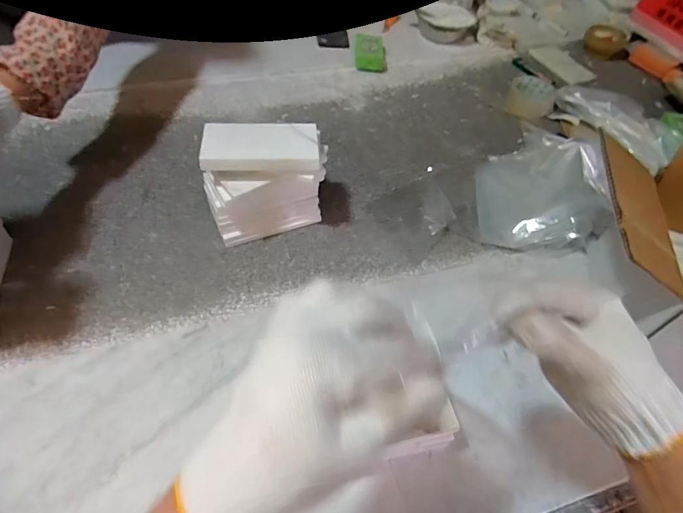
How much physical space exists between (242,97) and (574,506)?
2.799 feet

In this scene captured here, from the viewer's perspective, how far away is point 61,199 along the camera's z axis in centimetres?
68.0

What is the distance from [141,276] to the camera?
0.596 m

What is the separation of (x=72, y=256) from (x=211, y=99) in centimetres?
42.8

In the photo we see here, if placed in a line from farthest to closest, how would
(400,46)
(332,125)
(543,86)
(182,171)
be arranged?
1. (400,46)
2. (543,86)
3. (332,125)
4. (182,171)

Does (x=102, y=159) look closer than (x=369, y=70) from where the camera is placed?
Yes

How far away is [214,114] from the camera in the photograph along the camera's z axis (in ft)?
2.791

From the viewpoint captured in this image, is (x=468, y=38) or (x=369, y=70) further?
(x=468, y=38)

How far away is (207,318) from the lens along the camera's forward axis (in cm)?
55.4

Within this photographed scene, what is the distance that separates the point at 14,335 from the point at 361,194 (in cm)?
51.4

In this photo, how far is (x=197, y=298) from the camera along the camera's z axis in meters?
0.573

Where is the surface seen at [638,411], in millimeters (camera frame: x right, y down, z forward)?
(180, 94, 265)

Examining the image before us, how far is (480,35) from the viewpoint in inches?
43.50

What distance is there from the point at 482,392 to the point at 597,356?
280 millimetres

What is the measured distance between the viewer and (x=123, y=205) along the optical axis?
67.6 centimetres

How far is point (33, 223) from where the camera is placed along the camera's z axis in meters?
0.643

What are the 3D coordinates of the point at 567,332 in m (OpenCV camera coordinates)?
(0.133, 0.044, 0.256)

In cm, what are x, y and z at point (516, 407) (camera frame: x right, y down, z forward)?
(20.3, 17.5, 50.6)

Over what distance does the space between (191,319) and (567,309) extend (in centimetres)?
43.6

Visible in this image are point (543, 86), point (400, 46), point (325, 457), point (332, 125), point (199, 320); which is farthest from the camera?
point (400, 46)

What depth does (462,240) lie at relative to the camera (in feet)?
2.223

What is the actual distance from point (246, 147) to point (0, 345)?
378 millimetres

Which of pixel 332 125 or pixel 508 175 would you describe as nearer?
pixel 508 175
